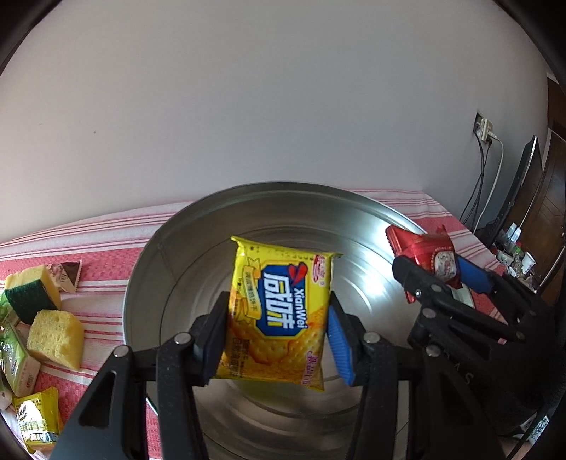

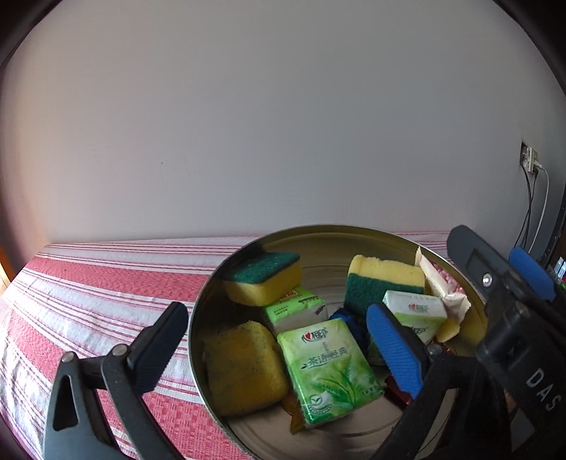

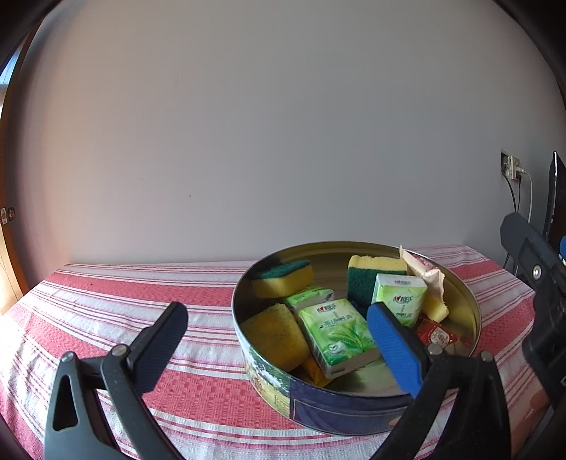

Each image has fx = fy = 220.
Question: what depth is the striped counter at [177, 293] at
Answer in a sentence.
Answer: From the lens, the striped counter at [177, 293] is about 319 mm away.

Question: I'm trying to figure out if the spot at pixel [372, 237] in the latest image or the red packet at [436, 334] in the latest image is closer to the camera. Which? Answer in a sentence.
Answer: In the depth comparison of the spot at pixel [372, 237] in the latest image and the red packet at [436, 334] in the latest image, the closer one is the red packet at [436, 334] in the latest image.

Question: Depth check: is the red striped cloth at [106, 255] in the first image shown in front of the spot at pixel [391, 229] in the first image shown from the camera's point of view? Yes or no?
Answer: No

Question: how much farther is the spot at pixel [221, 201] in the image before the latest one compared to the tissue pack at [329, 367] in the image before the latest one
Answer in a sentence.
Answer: The camera's distance to the spot at pixel [221, 201] in the image before the latest one is greater than its distance to the tissue pack at [329, 367] in the image before the latest one by 223 mm.

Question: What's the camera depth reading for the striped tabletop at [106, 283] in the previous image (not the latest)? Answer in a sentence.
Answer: The striped tabletop at [106, 283] in the previous image (not the latest) lies at roughly 251 mm from the camera.

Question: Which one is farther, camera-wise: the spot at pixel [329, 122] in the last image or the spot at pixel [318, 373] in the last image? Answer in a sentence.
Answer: When the spot at pixel [329, 122] in the last image and the spot at pixel [318, 373] in the last image are compared by camera distance, the farther is the spot at pixel [329, 122] in the last image.

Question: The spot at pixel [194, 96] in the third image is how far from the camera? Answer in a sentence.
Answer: The depth at the spot at pixel [194, 96] in the third image is 325 mm.

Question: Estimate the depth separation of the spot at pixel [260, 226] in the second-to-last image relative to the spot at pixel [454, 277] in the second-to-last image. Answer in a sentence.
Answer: Subtracting the depth of the spot at pixel [454, 277] in the second-to-last image from that of the spot at pixel [260, 226] in the second-to-last image gives 196 mm.

